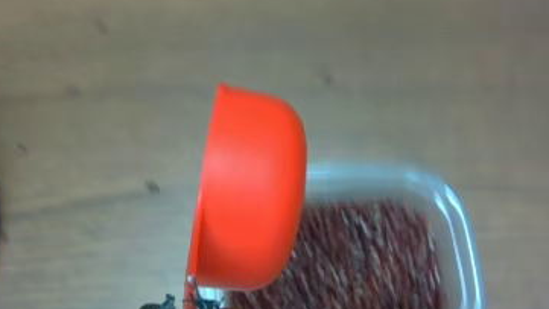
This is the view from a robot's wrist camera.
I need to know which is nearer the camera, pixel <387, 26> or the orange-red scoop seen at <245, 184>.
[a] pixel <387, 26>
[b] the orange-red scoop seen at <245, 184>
[b]
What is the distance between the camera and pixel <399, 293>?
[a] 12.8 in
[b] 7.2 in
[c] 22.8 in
[a]
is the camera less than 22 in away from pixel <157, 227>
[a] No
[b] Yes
[b]
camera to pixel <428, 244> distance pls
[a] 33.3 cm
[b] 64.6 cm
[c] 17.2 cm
[a]
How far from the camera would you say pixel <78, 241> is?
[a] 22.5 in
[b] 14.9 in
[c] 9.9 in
[b]
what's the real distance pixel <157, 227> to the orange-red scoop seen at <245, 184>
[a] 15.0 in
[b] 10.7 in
[b]
